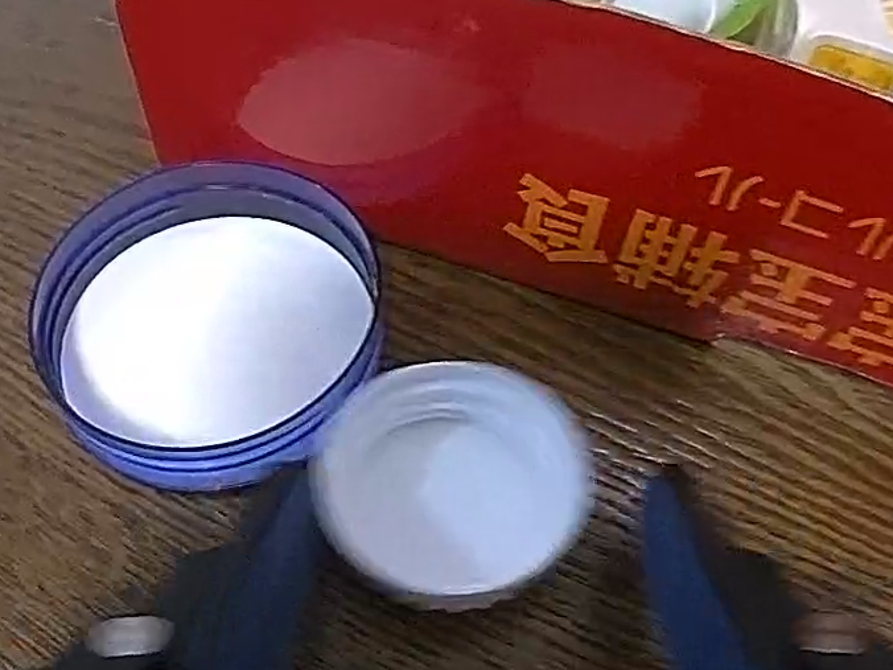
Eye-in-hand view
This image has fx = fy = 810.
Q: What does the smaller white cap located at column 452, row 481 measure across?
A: 4.0 centimetres.
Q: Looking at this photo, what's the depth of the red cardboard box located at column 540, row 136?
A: 13.0 centimetres.
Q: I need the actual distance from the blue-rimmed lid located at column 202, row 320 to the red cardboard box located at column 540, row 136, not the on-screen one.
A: 7.3 centimetres.
